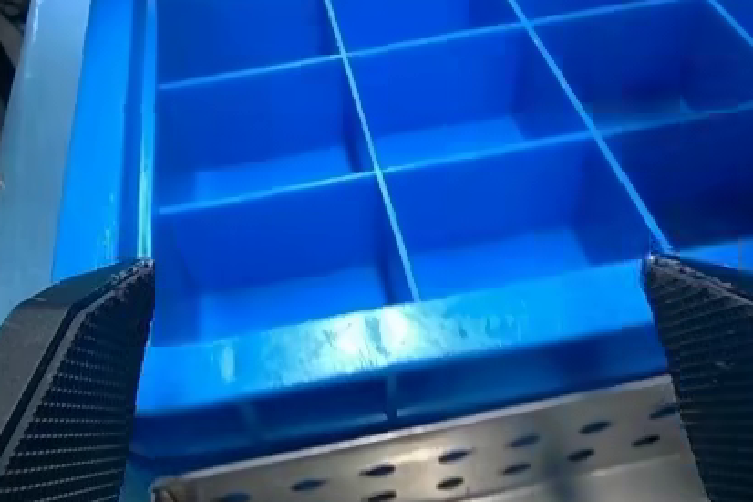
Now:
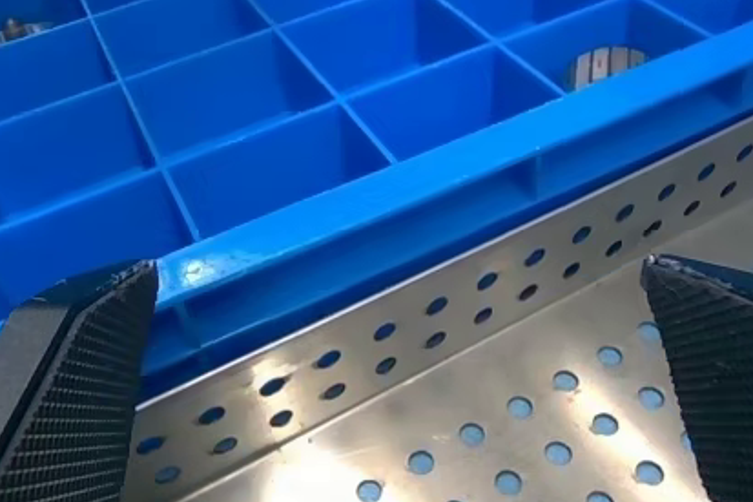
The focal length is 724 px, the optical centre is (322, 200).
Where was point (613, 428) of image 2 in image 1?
out of view
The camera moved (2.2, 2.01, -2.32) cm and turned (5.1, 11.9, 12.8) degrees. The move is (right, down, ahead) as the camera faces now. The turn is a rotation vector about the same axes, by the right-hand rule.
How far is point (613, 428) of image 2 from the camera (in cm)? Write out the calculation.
Match in image 1: out of view, so can't triangulate
Depth by eye ~ 19.4 cm
